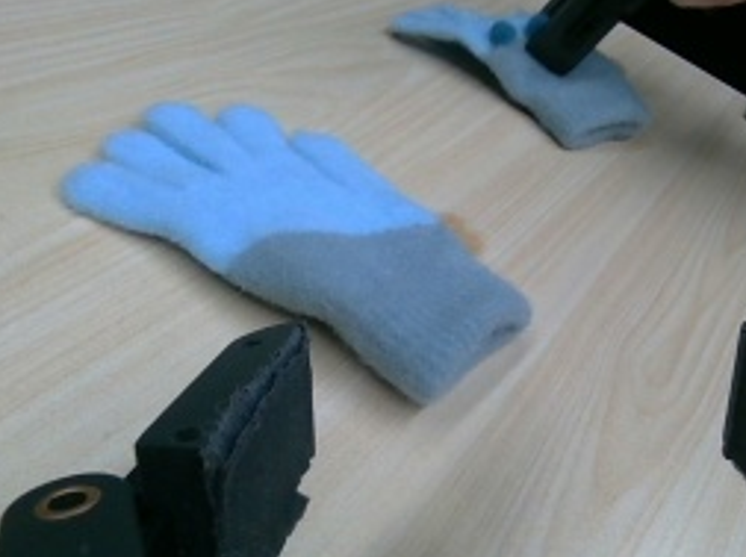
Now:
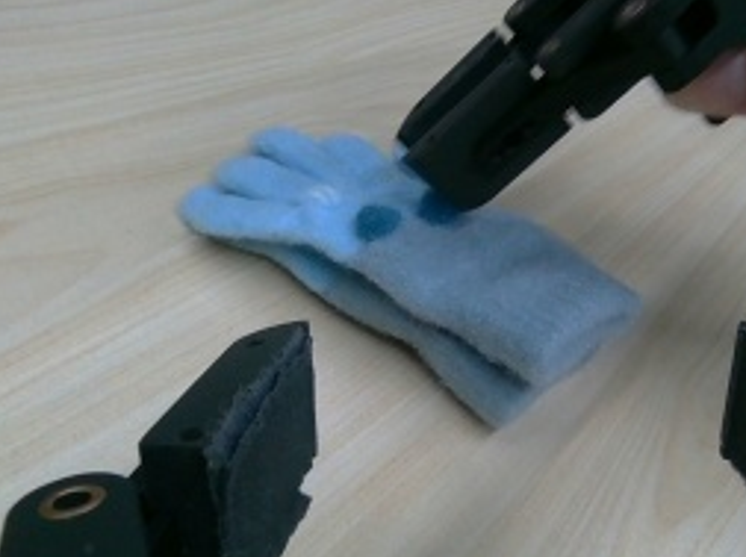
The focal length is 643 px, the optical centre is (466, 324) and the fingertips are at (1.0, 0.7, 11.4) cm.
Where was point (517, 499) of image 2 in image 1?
[447, 482]
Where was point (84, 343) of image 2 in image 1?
out of view
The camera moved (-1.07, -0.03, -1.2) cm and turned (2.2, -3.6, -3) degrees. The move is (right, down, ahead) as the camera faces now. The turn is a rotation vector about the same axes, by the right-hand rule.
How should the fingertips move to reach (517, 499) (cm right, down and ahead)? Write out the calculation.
Match in image 1: (447, 482)
Lens distortion: small
With the camera's turn undone = (447, 482) rotated by (-2.2, 3.6, 3) degrees = (478, 508)
Disparity in x = 478 − 517 = -39 px
Pixels from centre = 478 − 466 = 12 px
Depth = (focal length × move right − pixels from centre × move ahead) ÷ disparity = (643 × (-1.07) − 12 × (-1.2)) ÷ (-39) = (-688.01 − (-14.4)) ÷ (-39) = -673.61 ÷ (-39) = 17.3 cm
Right of the camera = (x − centre x) × depth ÷ focal length = (517 − 466) × 17.3 ÷ 643 = 1.4 cm
Down from the camera = (y − centre y) × depth ÷ focal length = (499 − 324) × 17.3 ÷ 643 = 4.7 cm
From the fingertips = (right, down, depth) − fingertips = (1.4, 4.7, 17.3) − (1.0, 0.7, 11.4) = (0.4, 4.0, 5.9) cm
Would closing now pinch that exact spot? no
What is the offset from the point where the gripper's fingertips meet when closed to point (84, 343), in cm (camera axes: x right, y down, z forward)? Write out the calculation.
Match in image 1: out of view, so can't triangulate
Estimated depth ≈ 15.9 cm
Right of the camera = (x − centre x) × depth ÷ focal length = (84 − 466) × 15.9 ÷ 643 = -9.4 cm
Down from the camera = (y − centre y) × depth ÷ focal length = (343 − 324) × 15.9 ÷ 643 = 0.5 cm
From the fingertips = (right, down, depth) − fingertips = (-9.4, 0.5, 15.9) − (1.0, 0.7, 11.4) = (-10.4, -0.2, 4.5) cm
Would closing now pinch that exact spot? no
